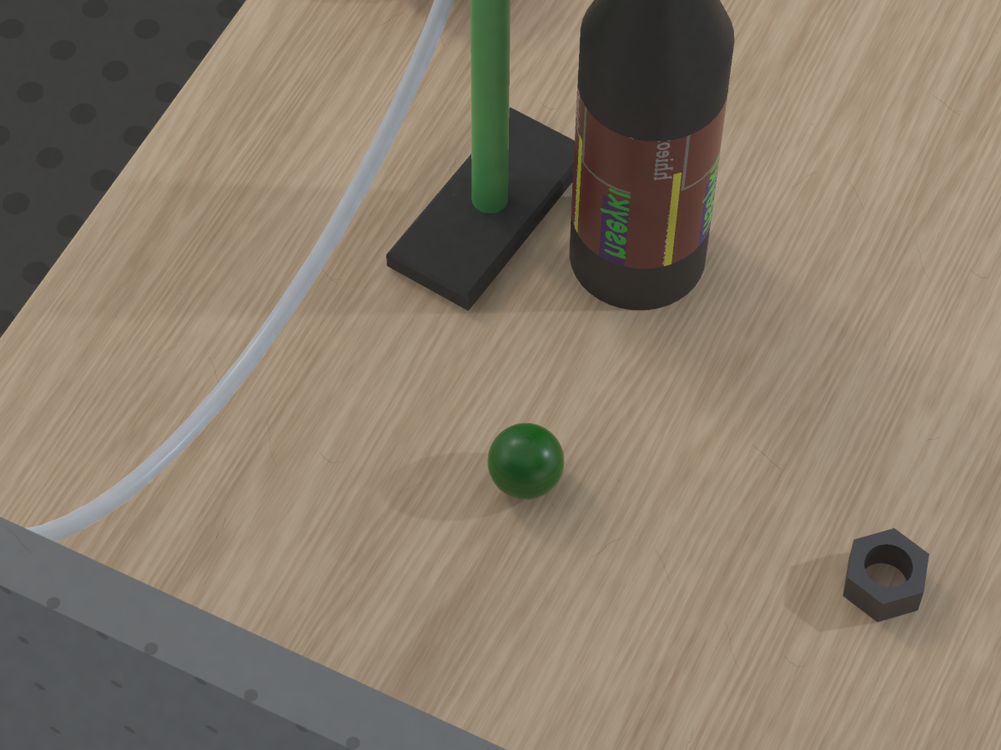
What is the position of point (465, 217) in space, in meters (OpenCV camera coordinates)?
(-0.020, -0.088, 1.360)

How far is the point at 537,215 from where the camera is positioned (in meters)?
1.365

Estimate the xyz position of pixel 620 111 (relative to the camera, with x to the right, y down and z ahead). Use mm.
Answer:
(59, -130, 1206)

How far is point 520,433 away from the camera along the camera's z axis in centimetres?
125.7

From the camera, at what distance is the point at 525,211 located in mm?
1362

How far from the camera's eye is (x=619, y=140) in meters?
1.225

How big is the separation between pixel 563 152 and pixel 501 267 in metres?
0.080

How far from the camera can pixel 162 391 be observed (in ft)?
4.315

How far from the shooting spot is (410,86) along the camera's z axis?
1186 mm

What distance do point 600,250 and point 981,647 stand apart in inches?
11.33

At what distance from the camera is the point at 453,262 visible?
134.3cm

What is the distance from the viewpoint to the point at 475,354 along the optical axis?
4.360 feet

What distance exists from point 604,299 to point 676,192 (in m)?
0.107

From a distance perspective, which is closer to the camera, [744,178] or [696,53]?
[696,53]

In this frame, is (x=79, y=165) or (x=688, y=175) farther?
(x=79, y=165)

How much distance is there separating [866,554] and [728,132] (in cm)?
29.1

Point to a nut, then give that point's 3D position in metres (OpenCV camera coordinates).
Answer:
(895,556), at (0.201, 0.092, 1.252)

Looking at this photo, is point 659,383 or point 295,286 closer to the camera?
point 295,286
